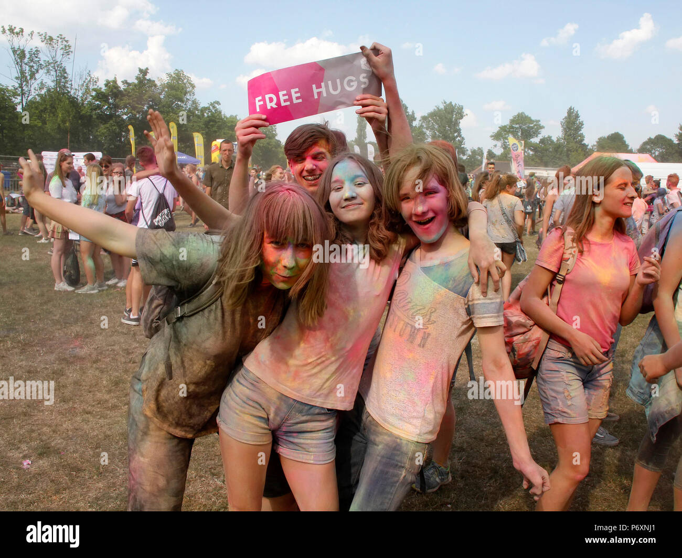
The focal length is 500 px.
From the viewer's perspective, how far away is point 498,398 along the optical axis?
207 centimetres

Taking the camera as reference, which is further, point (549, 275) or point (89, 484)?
point (89, 484)

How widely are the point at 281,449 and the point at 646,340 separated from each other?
2.19m

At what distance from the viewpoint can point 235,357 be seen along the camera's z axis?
2201 mm

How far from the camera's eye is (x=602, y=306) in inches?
107

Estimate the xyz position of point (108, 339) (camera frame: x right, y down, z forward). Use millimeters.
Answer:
(-3007, 776, 6520)

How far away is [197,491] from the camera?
11.7ft

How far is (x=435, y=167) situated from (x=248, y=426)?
4.35 ft

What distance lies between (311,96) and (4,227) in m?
15.4

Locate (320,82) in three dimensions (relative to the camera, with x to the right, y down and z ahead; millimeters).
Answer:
(-105, -1024, 2621)

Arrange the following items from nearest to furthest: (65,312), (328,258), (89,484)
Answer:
(328,258)
(89,484)
(65,312)

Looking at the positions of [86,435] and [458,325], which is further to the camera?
[86,435]

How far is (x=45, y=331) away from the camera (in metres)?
6.73

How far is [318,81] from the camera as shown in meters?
2.62

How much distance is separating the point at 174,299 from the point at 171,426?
551mm

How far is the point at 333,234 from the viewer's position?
2148 mm

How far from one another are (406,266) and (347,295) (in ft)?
1.12

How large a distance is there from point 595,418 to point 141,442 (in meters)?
2.35

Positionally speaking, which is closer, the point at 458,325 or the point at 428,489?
the point at 458,325

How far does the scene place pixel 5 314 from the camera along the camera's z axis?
289 inches

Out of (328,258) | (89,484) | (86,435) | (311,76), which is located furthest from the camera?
(86,435)

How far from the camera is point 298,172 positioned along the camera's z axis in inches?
110

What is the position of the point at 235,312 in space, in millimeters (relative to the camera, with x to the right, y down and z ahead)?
(-435, 139, 2074)
